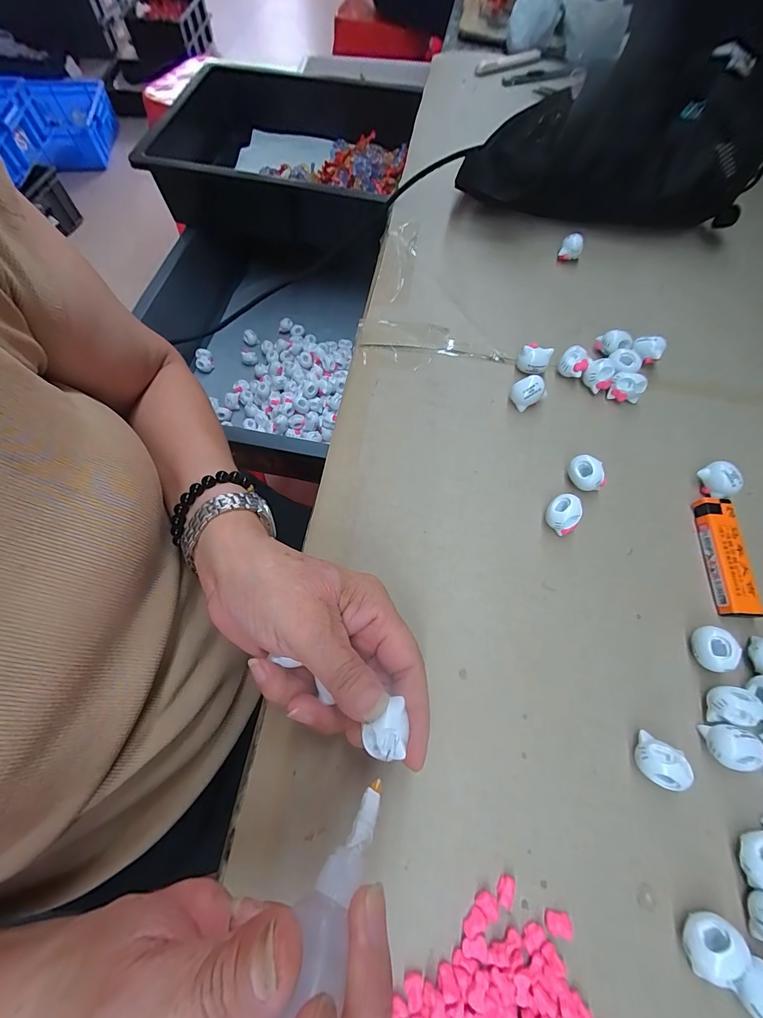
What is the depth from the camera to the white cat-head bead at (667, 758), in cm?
20.8
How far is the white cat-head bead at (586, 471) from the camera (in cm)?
27.3
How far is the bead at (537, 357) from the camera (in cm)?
31.4
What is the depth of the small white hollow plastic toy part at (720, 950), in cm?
17.9
